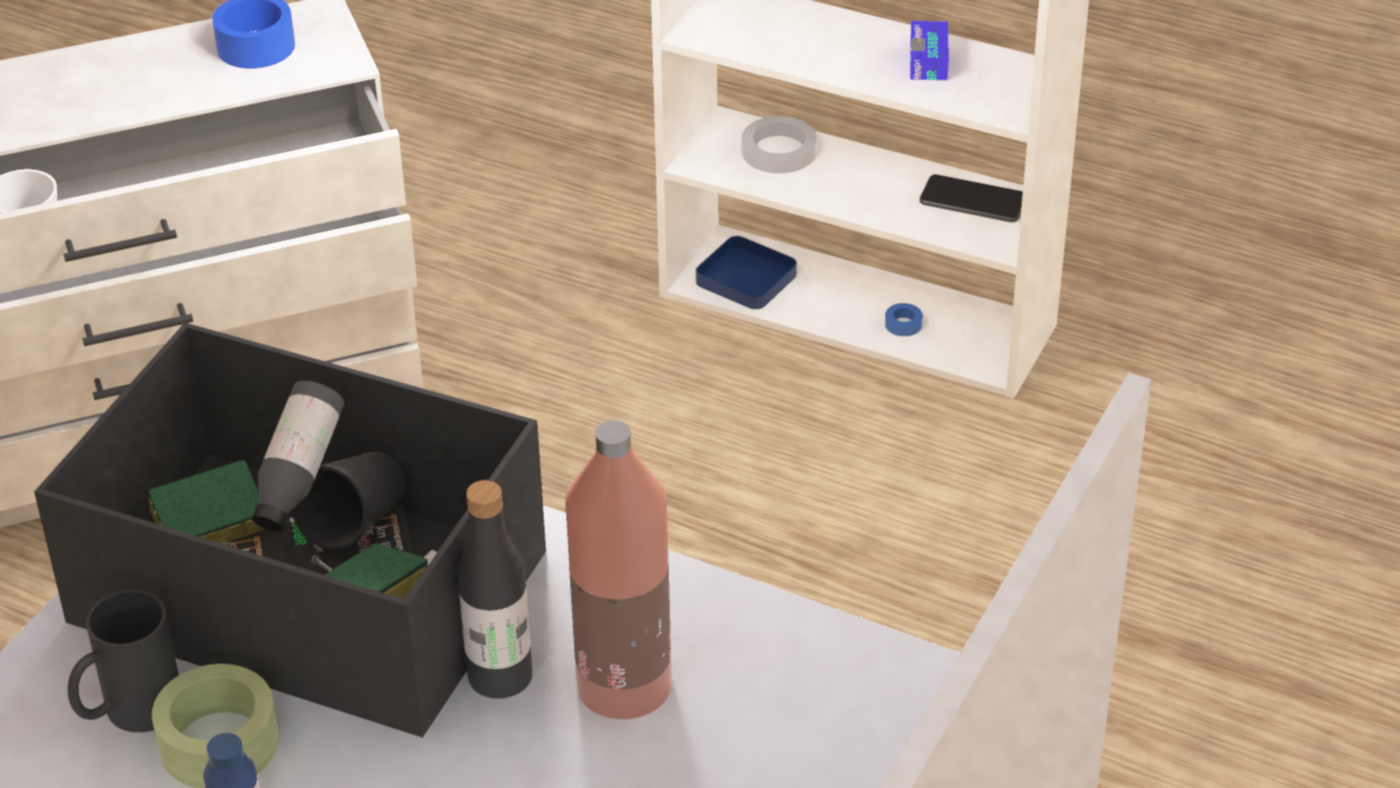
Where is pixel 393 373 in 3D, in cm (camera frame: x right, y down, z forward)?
(-40.9, -2.7, 353.3)

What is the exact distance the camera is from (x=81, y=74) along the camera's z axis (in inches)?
132.70

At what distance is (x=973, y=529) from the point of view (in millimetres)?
3584

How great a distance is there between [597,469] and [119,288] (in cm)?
120.7

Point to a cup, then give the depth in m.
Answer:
[348,499], 2.557 m

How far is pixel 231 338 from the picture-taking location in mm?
2552

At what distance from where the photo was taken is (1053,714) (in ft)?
7.261

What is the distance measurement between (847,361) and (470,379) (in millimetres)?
548

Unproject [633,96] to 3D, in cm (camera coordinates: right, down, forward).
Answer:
(-11.0, -49.1, 436.8)

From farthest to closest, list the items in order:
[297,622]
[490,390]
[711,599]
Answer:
[490,390]
[711,599]
[297,622]

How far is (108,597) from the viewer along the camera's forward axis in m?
2.369

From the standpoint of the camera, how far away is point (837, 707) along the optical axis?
241.1 cm

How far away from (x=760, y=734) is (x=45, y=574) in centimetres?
148.2

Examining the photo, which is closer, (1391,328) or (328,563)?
(328,563)

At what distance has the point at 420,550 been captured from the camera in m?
2.567

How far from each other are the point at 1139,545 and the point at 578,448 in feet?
2.586

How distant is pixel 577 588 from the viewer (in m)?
2.318

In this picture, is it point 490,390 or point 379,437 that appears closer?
point 379,437
